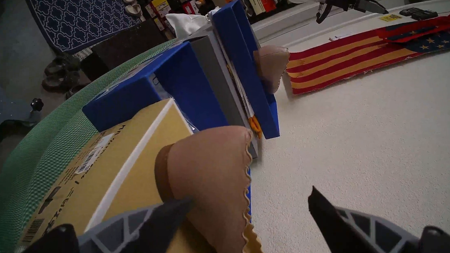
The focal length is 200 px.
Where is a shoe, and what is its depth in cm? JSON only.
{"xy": [272, 59], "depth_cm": 37.1}
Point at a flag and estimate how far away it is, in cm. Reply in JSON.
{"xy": [313, 69], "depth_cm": 78.4}
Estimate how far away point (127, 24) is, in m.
1.529
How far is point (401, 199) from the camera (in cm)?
33.9
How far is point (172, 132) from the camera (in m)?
0.165
